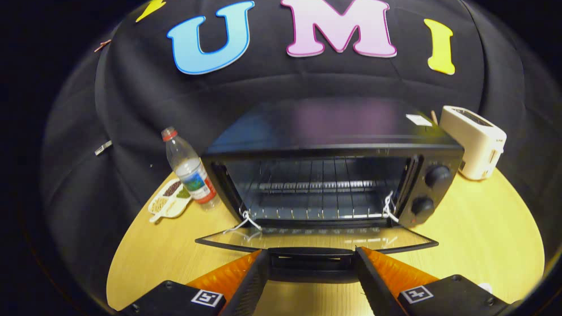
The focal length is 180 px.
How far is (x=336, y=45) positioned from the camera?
0.467 meters

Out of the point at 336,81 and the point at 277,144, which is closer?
the point at 277,144

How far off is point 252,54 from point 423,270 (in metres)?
0.781

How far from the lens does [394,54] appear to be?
17.30 inches

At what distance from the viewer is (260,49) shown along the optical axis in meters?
0.511

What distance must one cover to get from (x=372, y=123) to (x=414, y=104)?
0.500 m

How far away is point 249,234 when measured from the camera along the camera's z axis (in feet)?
1.035

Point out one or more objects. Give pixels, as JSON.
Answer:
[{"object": "tabletop", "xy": [490, 232]}, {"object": "toaster oven", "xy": [336, 178]}]

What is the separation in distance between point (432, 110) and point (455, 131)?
0.234 meters

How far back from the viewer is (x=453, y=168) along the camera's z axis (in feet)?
0.525

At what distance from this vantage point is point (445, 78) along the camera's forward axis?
43.3cm

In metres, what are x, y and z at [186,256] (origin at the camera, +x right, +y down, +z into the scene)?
(-0.207, 0.218, 0.284)

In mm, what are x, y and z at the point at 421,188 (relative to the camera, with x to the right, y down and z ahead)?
(190, 45, 192)

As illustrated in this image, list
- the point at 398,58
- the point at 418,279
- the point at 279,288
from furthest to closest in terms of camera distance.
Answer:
the point at 398,58 > the point at 279,288 > the point at 418,279

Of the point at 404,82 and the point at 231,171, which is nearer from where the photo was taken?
the point at 231,171

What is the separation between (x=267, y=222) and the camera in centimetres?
29.5

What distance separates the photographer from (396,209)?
0.762ft

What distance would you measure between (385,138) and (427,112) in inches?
23.21
